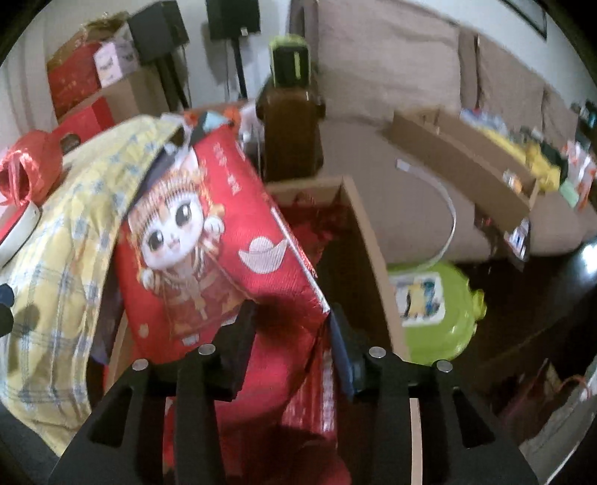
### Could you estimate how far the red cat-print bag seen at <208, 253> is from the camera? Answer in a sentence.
The depth of the red cat-print bag seen at <208, 253> is 13.7 cm.

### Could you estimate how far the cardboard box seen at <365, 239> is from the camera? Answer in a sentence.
The depth of the cardboard box seen at <365, 239> is 19.6 cm.

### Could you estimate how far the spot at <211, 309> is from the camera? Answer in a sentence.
The depth of the spot at <211, 309> is 13.1 cm.

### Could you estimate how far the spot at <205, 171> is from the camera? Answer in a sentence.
The depth of the spot at <205, 171> is 14.2 cm.

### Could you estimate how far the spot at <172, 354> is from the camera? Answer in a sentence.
The depth of the spot at <172, 354> is 13.2 cm.

